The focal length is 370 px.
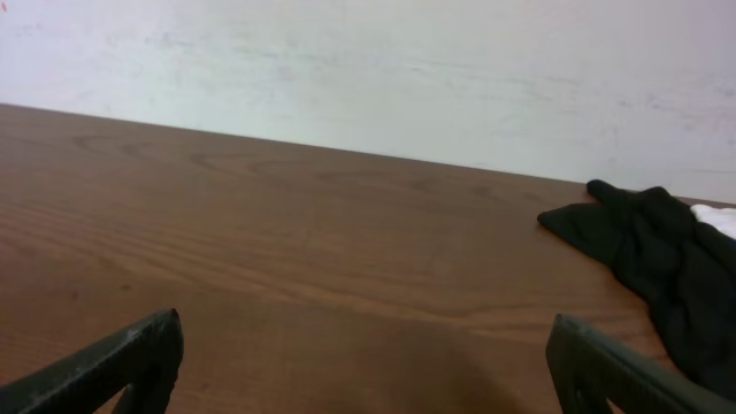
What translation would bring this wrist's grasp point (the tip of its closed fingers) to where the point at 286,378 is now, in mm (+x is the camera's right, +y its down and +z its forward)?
(-54, 87, 167)

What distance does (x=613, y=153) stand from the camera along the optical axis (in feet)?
1.76

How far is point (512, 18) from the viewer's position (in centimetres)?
48.1

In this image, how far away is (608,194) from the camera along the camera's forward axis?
0.49 m

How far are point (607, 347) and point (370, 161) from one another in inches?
20.55

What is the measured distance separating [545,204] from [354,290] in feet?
1.07

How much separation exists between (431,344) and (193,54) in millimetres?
558

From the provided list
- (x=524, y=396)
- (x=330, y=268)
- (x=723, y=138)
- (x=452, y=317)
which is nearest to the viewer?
(x=524, y=396)

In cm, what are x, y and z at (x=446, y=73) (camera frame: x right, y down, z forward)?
(11.6, -18.8, 52.7)

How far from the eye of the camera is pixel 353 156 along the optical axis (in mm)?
598

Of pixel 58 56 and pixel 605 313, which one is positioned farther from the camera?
pixel 58 56

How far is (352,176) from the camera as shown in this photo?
537 mm

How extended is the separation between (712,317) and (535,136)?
30.5cm

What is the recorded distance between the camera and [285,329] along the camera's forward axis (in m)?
0.30

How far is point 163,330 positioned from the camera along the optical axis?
3.44 inches

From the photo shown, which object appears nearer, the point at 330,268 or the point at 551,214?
the point at 330,268

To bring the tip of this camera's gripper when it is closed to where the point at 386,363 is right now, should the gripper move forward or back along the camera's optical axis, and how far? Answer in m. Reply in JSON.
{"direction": "forward", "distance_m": 0.184}

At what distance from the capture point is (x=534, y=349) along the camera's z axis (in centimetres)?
30.2

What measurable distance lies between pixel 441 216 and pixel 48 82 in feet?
2.40

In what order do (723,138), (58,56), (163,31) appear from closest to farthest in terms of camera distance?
(723,138), (163,31), (58,56)

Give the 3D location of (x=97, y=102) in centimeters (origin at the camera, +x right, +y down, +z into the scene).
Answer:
(-48.2, -18.5, 66.6)

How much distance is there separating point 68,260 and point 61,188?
156 mm

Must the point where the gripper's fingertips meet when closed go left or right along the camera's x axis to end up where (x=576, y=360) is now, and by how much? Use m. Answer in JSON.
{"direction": "right", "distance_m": 0.048}

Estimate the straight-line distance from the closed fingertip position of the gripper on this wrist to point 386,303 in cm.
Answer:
24.3

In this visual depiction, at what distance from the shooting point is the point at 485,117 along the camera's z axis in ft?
1.79

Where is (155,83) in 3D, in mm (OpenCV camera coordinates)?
(-352, -206, 624)

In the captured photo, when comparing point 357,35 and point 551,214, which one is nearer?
point 551,214
